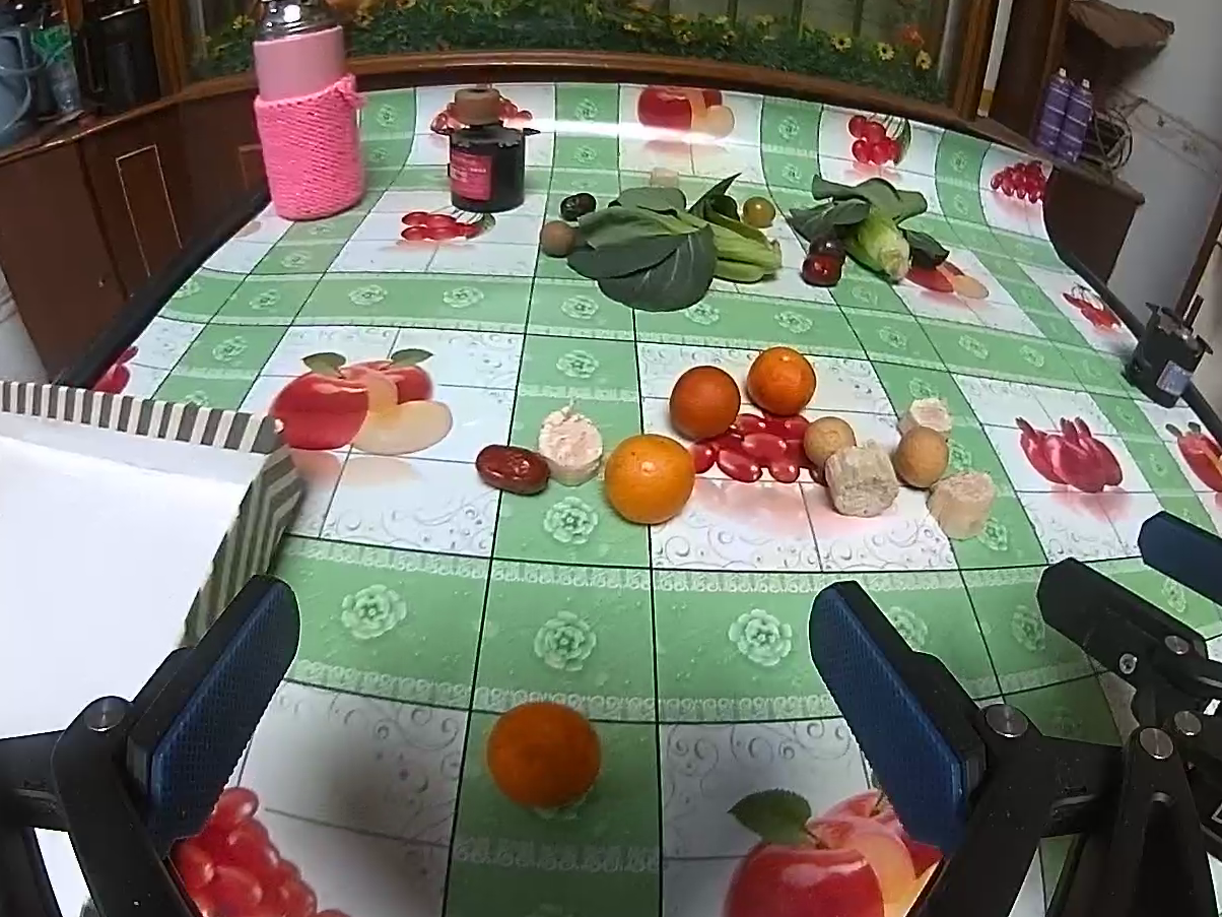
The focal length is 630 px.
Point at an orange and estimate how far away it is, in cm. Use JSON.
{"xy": [648, 471], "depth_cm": 22.3}
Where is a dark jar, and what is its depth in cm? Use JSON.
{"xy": [484, 150], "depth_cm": 41.8}
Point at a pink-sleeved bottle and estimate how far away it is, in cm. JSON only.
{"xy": [303, 81], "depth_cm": 37.3}
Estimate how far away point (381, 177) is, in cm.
51.1
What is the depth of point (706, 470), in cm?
26.0
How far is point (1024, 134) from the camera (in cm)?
113.7
